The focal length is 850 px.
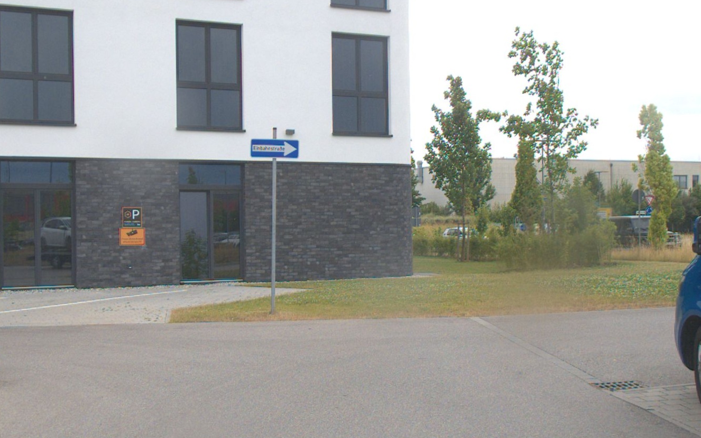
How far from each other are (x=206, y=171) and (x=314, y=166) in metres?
2.84

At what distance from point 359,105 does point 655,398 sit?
15490 millimetres

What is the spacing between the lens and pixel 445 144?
107 feet

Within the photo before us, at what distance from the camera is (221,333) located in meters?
11.7

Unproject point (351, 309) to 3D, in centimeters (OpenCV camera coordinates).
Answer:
(2, 149, 1476)

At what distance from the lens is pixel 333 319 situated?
43.7 ft

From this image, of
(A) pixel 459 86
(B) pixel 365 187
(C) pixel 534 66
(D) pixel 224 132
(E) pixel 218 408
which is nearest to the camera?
(E) pixel 218 408

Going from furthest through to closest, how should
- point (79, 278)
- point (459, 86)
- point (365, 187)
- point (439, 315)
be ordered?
1. point (459, 86)
2. point (365, 187)
3. point (79, 278)
4. point (439, 315)

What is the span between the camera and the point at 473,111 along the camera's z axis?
31907 millimetres

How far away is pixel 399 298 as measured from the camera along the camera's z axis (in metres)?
16.0

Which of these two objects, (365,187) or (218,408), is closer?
(218,408)

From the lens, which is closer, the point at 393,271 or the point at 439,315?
the point at 439,315

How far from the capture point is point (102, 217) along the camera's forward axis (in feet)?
64.2

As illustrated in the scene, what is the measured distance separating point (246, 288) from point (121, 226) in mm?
3316

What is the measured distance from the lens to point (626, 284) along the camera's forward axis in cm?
1721

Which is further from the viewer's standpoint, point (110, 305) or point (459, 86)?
point (459, 86)

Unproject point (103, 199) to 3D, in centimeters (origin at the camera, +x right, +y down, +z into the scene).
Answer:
(-574, -43, 1960)

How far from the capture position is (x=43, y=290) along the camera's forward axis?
746 inches

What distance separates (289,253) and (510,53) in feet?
31.1

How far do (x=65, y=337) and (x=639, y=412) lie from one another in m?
7.47

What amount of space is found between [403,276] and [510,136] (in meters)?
7.30

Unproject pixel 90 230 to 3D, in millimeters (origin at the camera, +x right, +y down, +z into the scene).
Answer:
(-6007, 238, 19456)

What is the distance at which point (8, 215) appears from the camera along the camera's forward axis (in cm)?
1912
